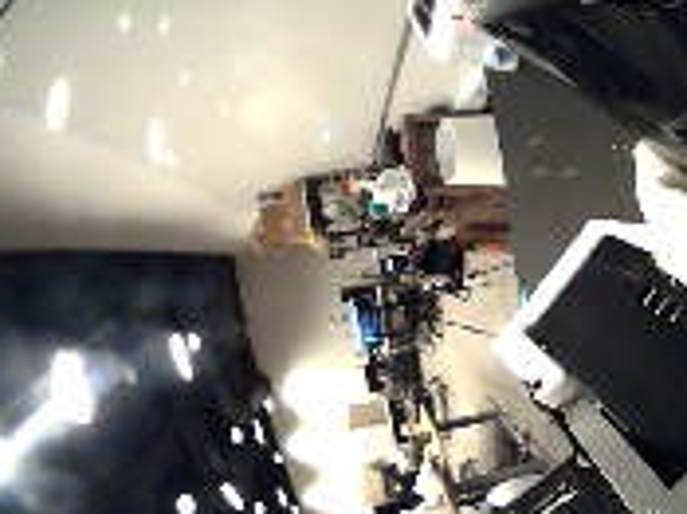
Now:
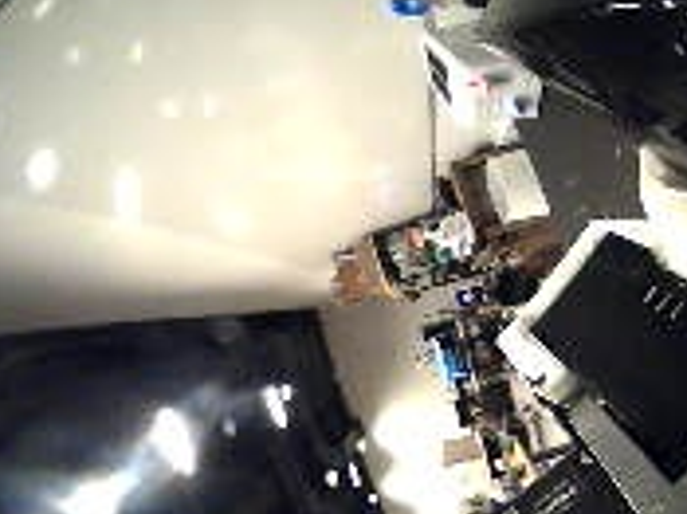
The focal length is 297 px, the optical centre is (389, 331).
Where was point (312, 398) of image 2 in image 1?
[219, 350]
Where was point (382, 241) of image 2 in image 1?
[315, 187]
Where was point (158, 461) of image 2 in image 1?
[64, 409]
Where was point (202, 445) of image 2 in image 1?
[107, 394]
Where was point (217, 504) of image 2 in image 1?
[122, 458]
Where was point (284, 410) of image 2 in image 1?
[191, 361]
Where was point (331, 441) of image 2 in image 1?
[237, 396]
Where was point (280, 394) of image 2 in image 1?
[188, 344]
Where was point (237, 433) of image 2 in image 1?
[142, 383]
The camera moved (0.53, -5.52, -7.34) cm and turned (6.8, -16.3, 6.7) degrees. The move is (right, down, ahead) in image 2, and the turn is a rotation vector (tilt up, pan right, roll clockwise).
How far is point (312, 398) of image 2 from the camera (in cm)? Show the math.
In image 1: (219, 350)
Lens distortion: too large to triangulate
Estimated depth ≈ 540.4 cm
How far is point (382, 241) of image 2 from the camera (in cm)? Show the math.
In image 1: (315, 187)
Lens distortion: too large to triangulate
Estimated depth ≈ 242.0 cm
